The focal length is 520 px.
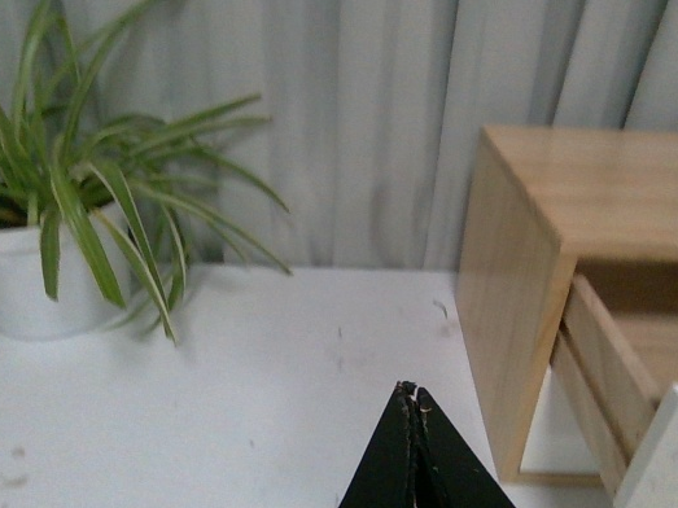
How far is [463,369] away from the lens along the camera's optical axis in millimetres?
509

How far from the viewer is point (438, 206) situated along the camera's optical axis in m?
0.617

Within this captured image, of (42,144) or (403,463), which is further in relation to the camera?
(42,144)

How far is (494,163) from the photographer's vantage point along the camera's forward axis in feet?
1.479

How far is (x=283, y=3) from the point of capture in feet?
1.738

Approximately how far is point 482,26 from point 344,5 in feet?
0.452

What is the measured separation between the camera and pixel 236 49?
21.79 inches

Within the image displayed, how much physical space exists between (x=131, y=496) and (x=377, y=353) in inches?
10.22

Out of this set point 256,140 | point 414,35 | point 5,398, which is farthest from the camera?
point 256,140

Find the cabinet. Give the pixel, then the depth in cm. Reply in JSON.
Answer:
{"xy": [512, 296], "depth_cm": 37.6}

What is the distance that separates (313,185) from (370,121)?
105 millimetres

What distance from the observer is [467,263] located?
547mm

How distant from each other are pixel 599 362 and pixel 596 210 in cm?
10.6

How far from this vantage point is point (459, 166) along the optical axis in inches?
22.98

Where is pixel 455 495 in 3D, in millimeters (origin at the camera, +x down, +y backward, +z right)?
(33, -68, 16)

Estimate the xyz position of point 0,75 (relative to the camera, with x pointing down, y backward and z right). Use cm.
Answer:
(-18.6, -55.7, -35.3)

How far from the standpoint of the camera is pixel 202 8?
0.536m

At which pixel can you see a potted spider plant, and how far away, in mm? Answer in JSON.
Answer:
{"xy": [20, 271], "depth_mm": 481}

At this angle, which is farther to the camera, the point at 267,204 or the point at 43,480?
the point at 267,204
